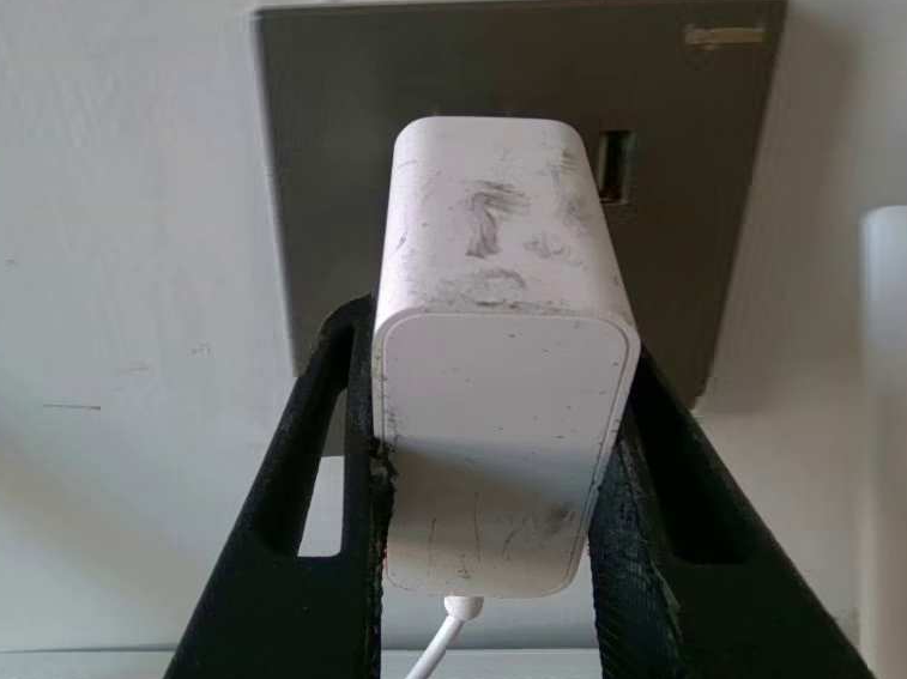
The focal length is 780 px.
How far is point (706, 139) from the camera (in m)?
0.136
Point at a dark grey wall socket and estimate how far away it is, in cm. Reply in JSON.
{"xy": [644, 68], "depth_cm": 12.9}
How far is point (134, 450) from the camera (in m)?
0.173
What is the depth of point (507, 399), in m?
0.092
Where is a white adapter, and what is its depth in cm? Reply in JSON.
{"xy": [506, 350], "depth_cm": 8.7}
